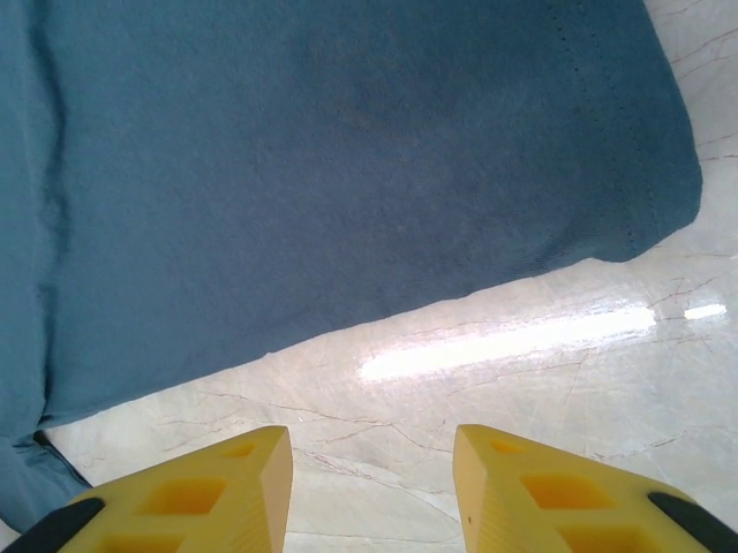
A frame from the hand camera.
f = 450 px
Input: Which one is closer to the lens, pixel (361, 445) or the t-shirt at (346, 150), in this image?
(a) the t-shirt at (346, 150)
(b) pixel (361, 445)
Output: a
